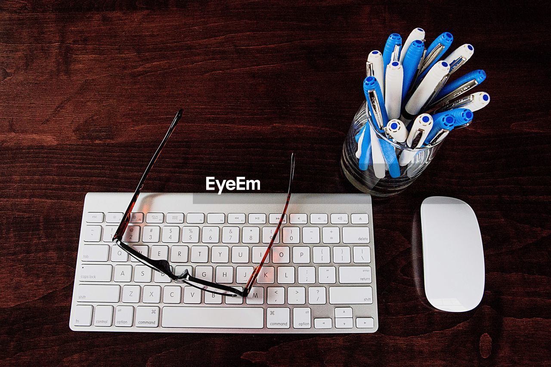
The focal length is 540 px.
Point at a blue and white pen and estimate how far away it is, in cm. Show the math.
Pixel: (380, 124)
Edges: (369, 76), (392, 177)
Size in pixels = √((392 - 369)² + (177 - 76)²) = 104 px
True size ≈ 8.3 cm
Depth = focal length × true size / size in pixels = 540 × 8.3 / 104 = 43.1 cm
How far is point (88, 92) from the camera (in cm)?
56.8
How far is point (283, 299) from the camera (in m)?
0.504
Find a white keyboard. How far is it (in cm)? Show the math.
Pixel: (228, 257)
Edges: (76, 268), (373, 263)
Size in pixels = √((373 - 76)² + (268 - 263)²) = 297 px
True size ≈ 28.1 cm
Depth = focal length × true size / size in pixels = 540 × 28.1 / 297 = 51.1 cm
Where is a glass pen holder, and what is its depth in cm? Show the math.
Pixel: (380, 158)
Edges: (345, 142), (417, 176)
Size in pixels = √((417 - 345)² + (176 - 142)²) = 80 px
True size ≈ 7.4 cm
Depth = focal length × true size / size in pixels = 540 × 7.4 / 80 = 50.0 cm
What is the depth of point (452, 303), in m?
0.502
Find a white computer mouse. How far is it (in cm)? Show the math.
Pixel: (452, 254)
Edges: (444, 196), (458, 312)
Size in pixels = √((458 - 444)² + (312 - 196)²) = 117 px
True size ≈ 11.0 cm
Depth = focal length × true size / size in pixels = 540 × 11.0 / 117 = 50.8 cm
